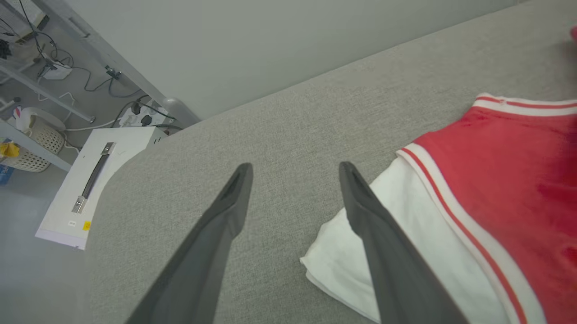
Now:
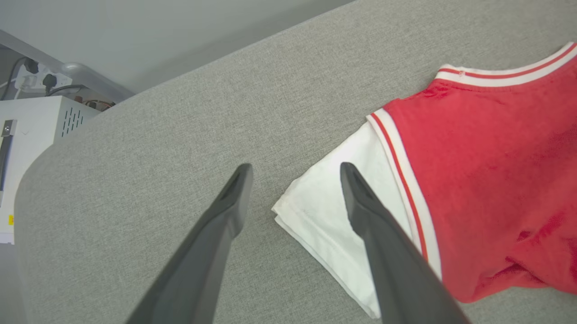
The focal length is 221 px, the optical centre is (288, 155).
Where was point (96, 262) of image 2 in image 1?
[158, 245]
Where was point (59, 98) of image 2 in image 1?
[153, 128]
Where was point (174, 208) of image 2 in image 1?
hidden
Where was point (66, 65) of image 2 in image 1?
[167, 99]
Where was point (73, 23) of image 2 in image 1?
[182, 65]
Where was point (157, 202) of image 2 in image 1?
hidden
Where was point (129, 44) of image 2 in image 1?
[217, 86]
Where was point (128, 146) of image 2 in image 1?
[210, 144]
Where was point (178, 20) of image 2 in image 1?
[259, 68]
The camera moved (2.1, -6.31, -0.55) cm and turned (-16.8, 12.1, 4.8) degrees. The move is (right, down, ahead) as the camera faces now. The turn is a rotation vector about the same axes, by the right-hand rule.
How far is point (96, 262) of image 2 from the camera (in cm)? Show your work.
Match in image 1: (158, 245)
Lens distortion: too large to triangulate
Estimated depth ≈ 20.0 cm
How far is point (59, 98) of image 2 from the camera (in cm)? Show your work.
Match in image 1: (153, 128)
Lens distortion: too large to triangulate
Estimated depth ≈ 44.7 cm
